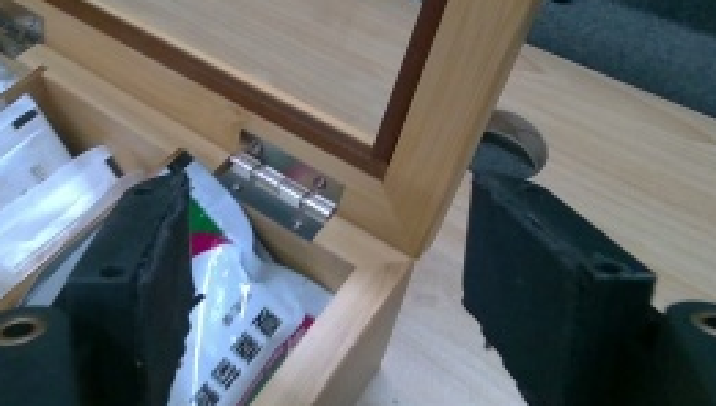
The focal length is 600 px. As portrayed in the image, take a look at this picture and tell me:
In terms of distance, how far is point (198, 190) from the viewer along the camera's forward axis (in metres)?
0.18

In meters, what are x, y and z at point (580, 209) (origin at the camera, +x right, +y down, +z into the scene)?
(0.100, 0.003, 0.287)

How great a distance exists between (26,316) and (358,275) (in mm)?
110

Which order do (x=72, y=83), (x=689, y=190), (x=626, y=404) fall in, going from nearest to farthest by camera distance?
1. (x=626, y=404)
2. (x=72, y=83)
3. (x=689, y=190)

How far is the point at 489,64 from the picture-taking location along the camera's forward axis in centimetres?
14.0

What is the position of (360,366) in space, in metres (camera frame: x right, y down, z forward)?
(0.000, 0.049, 0.184)

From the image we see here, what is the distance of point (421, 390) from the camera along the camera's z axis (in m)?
0.23

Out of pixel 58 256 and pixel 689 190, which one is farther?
pixel 689 190

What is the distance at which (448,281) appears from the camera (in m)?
0.26

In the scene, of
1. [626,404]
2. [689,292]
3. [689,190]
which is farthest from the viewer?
[689,190]

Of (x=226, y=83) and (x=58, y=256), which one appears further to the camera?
(x=226, y=83)

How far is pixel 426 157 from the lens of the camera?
15.8 cm

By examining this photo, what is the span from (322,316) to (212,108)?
7.6 cm

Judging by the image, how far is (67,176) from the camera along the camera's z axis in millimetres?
207

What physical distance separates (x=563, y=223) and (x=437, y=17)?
2.91 inches

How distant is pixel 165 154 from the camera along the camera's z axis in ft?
0.61

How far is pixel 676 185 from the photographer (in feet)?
0.99

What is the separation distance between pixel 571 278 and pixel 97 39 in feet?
0.60

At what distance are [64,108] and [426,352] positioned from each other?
0.539 feet

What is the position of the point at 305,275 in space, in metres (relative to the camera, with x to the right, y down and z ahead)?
(-0.017, 0.023, 0.187)

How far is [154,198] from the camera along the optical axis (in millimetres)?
88

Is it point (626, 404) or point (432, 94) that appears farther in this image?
point (432, 94)

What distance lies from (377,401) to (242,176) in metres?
0.10
